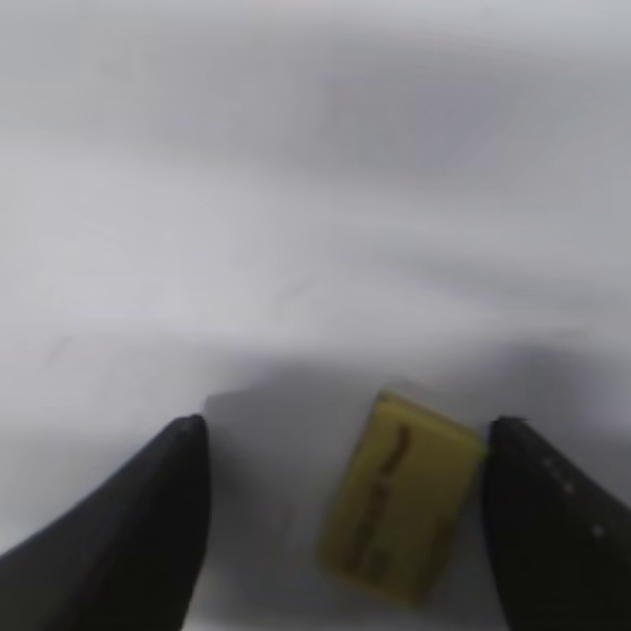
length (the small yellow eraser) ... 3.3 centimeters
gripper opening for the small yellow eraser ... 2.1 centimeters
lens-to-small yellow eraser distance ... 11.4 centimeters
